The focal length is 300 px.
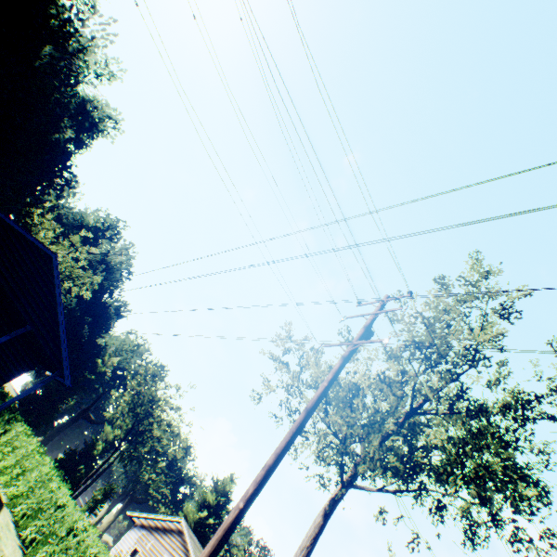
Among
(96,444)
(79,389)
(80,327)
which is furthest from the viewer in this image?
(79,389)

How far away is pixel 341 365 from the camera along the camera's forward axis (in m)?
7.89

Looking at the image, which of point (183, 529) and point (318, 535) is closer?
point (318, 535)

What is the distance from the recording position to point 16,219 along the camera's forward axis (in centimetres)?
6163

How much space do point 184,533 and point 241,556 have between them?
67472 mm

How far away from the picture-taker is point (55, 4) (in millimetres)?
40035

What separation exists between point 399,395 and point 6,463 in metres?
27.3

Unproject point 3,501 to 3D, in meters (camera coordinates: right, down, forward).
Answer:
(-14.98, 12.17, 16.24)

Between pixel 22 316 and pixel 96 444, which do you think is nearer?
pixel 22 316

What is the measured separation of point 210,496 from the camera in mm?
61168

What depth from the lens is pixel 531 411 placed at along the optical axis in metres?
14.5

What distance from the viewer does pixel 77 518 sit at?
13.8 m

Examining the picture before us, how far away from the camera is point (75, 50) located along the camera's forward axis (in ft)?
134

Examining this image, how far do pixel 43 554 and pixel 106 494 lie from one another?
53.3 metres

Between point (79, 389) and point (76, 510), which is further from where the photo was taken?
point (79, 389)

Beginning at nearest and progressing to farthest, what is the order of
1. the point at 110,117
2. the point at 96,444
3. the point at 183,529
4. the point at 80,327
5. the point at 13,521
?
the point at 13,521 → the point at 183,529 → the point at 80,327 → the point at 110,117 → the point at 96,444

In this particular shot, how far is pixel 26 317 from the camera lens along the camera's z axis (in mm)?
13238

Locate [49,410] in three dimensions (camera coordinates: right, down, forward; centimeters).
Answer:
(-5297, 3070, 6902)

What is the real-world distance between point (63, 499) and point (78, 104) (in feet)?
189

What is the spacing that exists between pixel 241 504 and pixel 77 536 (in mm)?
13265

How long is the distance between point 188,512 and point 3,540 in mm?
58704

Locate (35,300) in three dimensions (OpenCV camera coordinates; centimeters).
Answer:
(-1103, 100, 1354)

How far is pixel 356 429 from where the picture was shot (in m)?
12.7
